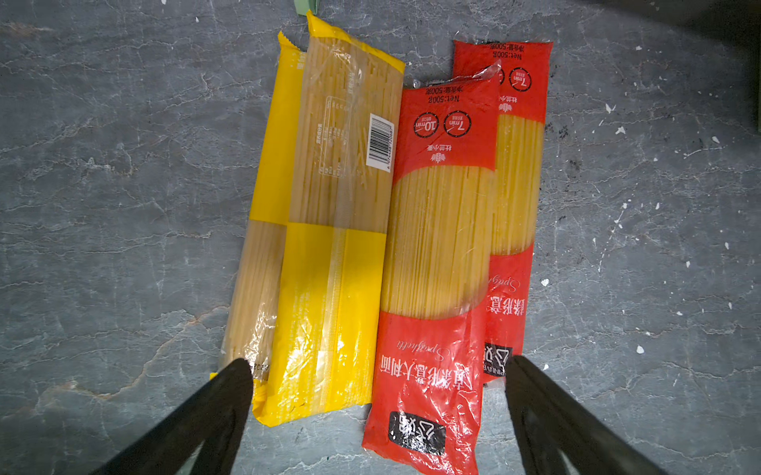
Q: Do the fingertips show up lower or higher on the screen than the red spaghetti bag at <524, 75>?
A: The fingertips are lower in the image.
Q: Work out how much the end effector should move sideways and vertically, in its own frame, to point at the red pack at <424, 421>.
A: Move 3.1 centimetres to the right and 11.1 centimetres down.
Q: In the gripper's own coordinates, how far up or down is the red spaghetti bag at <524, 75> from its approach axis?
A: Jog 9.5 centimetres up.
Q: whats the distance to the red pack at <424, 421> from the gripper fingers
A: Close to 12.5 centimetres.
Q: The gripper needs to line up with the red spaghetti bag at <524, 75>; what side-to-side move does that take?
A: About 12.6 centimetres to the right.
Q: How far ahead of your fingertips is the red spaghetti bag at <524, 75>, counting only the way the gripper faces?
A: Something like 20.1 centimetres.
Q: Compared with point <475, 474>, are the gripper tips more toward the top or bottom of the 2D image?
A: The gripper tips are closer to the top edge than point <475, 474>.
